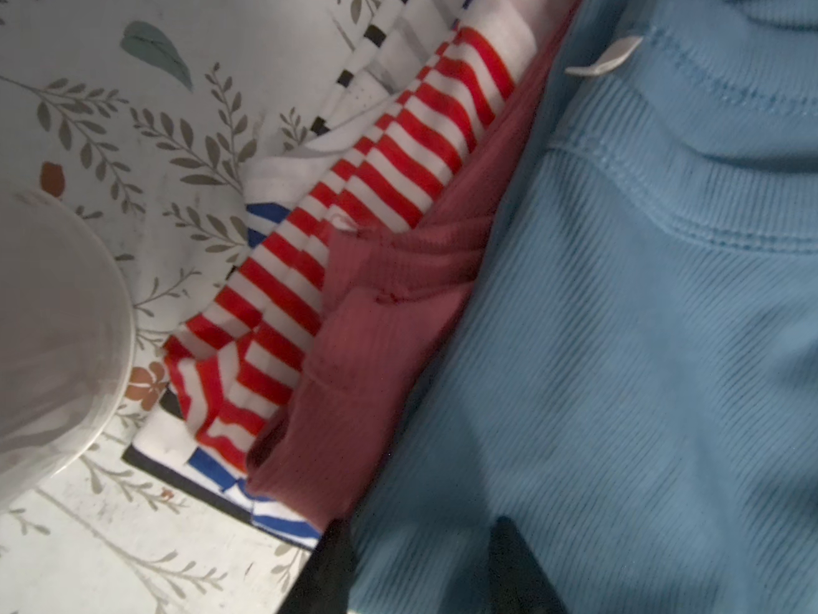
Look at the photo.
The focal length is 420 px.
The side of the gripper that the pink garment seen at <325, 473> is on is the left.
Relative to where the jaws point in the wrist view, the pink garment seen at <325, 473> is 16 millimetres up.
